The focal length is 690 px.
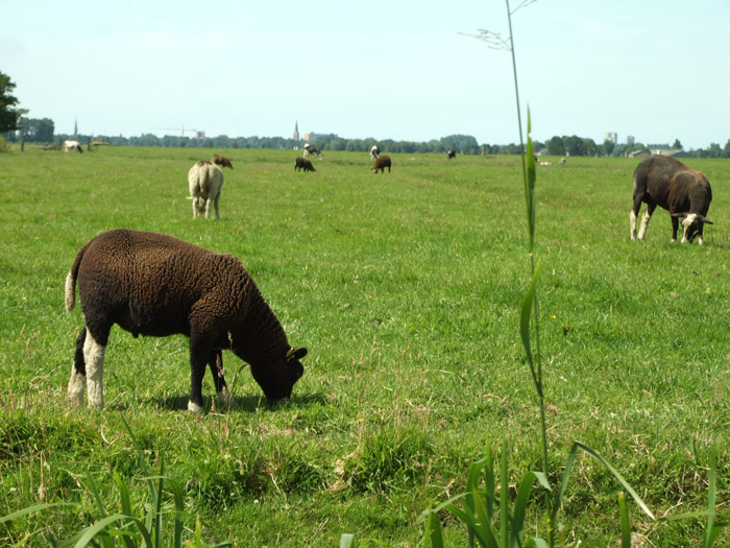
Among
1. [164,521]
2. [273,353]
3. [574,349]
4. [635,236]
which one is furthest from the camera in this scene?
[635,236]

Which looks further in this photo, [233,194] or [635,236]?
[233,194]

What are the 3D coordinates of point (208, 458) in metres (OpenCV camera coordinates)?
(-1.03, 1.22, 4.58)

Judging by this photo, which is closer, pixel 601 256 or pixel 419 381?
pixel 419 381

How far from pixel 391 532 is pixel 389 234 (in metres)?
12.7

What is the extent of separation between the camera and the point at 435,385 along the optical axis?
261 inches

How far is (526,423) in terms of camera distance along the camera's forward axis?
5.77m

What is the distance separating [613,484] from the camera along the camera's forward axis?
4.56 m

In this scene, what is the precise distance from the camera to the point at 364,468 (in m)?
4.64

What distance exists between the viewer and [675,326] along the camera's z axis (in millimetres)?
8969

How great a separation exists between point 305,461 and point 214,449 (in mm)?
617

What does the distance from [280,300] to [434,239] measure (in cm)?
635

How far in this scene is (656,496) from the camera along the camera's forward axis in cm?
446

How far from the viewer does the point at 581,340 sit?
8422mm

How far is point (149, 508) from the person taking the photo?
9.42 feet

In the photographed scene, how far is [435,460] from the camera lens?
15.4ft

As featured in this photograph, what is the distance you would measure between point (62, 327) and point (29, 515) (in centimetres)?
510

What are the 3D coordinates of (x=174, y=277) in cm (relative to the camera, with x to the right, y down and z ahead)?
(-160, 3, 585)

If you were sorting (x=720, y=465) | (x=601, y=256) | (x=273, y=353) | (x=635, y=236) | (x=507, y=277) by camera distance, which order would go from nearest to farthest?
(x=720, y=465) → (x=273, y=353) → (x=507, y=277) → (x=601, y=256) → (x=635, y=236)

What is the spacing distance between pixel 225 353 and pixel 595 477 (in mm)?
4312

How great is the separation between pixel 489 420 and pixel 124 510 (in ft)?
12.0

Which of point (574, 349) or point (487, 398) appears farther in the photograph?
point (574, 349)

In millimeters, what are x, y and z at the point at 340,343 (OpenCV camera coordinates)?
(-288, 820, 8148)
